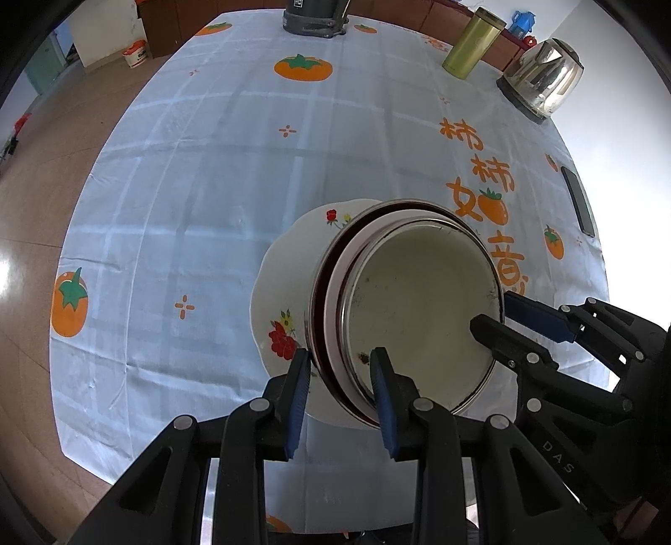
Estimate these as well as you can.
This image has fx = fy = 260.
Input: What is the depth value of the surface at x=358, y=128?
Output: ~27.1 cm.
Input: What is the depth value of the surface at x=332, y=106?
Output: ~27.3 cm.
Input: What is the depth value of the surface at x=206, y=276?
Output: ~21.1 cm.
Input: What is the depth value of the surface at x=385, y=82?
Output: ~30.3 cm.
